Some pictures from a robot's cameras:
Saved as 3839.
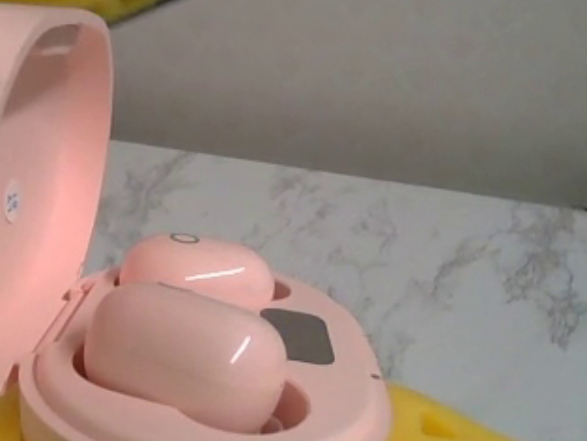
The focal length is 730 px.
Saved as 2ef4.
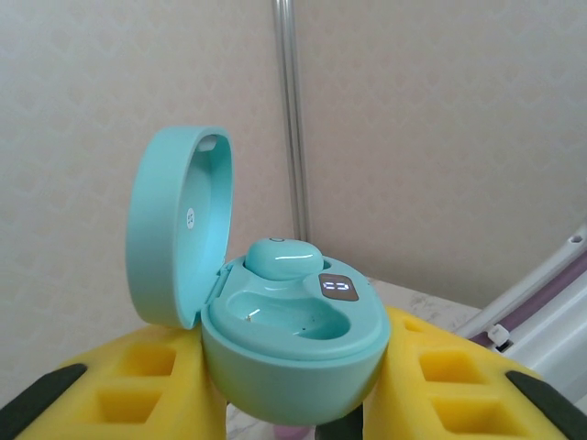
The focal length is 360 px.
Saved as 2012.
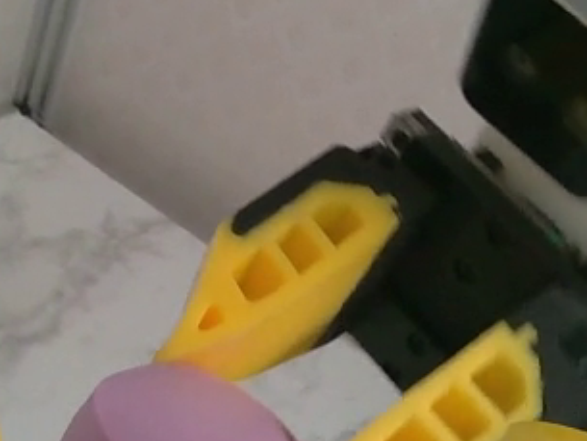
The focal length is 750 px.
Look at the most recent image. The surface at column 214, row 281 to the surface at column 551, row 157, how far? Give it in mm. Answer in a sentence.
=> The estimated distance from the surface at column 551, row 157 to the surface at column 214, row 281 is 77 mm.
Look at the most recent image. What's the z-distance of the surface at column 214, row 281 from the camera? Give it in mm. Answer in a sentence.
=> The surface at column 214, row 281 lies at roughly 166 mm from the camera.
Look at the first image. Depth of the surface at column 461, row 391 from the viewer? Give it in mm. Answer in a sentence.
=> The z-distance from the camera to the surface at column 461, row 391 is 521 mm.
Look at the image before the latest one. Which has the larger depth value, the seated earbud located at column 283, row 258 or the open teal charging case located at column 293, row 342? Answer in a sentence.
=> In terms of distance to the camera, between the seated earbud located at column 283, row 258 and the open teal charging case located at column 293, row 342 the larger belongs to the seated earbud.
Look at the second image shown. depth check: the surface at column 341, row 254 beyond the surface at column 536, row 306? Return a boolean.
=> True
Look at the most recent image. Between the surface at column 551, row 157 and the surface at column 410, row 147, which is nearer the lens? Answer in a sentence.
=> Of the surface at column 410, row 147 and the surface at column 551, row 157, the one in front from the camera's view is the surface at column 551, row 157.
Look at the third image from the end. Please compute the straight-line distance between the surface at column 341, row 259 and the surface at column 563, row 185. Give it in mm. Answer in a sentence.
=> The surface at column 341, row 259 and the surface at column 563, row 185 sit about 267 mm from each other.
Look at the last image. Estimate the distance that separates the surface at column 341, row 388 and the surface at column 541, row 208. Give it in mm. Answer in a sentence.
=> distance from the surface at column 341, row 388 to the surface at column 541, row 208 is roughly 550 mm
